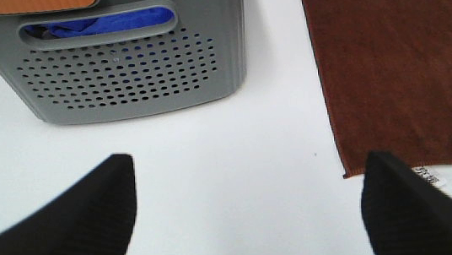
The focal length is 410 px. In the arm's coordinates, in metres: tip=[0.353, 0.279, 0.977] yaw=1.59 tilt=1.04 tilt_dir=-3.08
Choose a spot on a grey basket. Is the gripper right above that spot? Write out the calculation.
Grey basket: pixel (185, 62)
Going straight down, the gripper lands: below the picture
Gap right in the picture ≈ -0.064 m
Gap up in the picture ≈ 0.192 m
Picture right, in the arm's axes = (cos(yaw), sin(yaw)) = (cos(1.59), sin(1.59)) = (-0.019, 1.000)
Picture up, in the arm's axes = (-sin(yaw), cos(yaw)) = (-1.000, -0.019)
Move = gap right × picture right + gap up × picture up = -0.064 × (-0.019, 1.000) + 0.192 × (-1.000, -0.019) = (-0.191, -0.068) m
Goal = tip + move = (0.353, 0.279) + (-0.191, -0.068) = (0.162, 0.211) m
Distance to move = √((-0.191)² + (-0.068)²) = 0.203 m
Lined up (within 0.02 m)? 0.203 ≥ 0.02, so no
